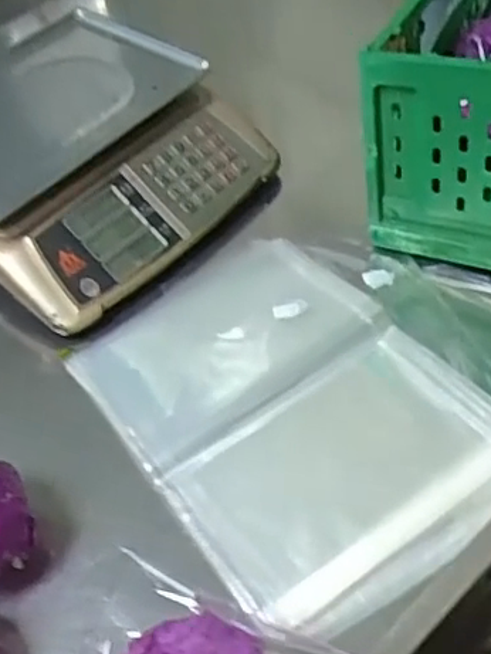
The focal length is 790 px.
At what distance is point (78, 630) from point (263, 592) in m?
0.14

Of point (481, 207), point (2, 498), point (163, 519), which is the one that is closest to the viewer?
point (2, 498)

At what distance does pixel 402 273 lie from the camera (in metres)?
0.84

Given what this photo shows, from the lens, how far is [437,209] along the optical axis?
77.3 cm

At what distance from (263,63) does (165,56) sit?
0.65 m

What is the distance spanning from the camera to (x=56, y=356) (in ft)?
2.58

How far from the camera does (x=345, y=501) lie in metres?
0.66

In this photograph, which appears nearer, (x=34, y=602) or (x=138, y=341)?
(x=34, y=602)

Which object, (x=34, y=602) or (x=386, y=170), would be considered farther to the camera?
(x=386, y=170)

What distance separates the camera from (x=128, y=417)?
718mm

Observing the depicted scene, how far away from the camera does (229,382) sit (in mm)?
739

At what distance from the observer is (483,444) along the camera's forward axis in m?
0.68

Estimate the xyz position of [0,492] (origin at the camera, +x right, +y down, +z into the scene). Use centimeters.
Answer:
(-18.2, 12.3, 57.9)

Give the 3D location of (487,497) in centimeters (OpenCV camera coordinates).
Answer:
(19.0, 13.4, 63.0)

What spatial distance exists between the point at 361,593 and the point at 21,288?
43.0 centimetres

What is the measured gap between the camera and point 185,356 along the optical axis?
0.77m

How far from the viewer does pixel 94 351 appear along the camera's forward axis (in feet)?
2.56

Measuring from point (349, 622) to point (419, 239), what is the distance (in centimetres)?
39.0

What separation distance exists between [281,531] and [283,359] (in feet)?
0.58

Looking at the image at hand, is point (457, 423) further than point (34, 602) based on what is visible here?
Yes

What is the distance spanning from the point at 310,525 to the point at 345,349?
18.0 cm

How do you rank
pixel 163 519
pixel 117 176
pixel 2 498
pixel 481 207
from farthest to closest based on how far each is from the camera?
pixel 117 176 > pixel 481 207 > pixel 163 519 > pixel 2 498

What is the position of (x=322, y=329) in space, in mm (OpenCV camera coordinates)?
(73, 3, 761)
